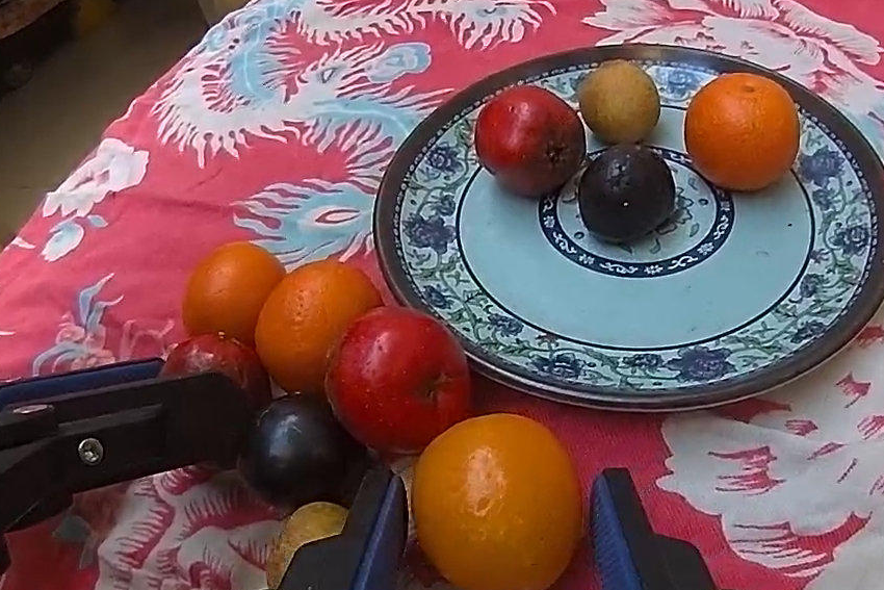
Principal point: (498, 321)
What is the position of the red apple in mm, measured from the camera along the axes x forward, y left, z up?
(172, -7, 50)
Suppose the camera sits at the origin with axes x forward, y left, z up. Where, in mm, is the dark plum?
(162, -32, 33)
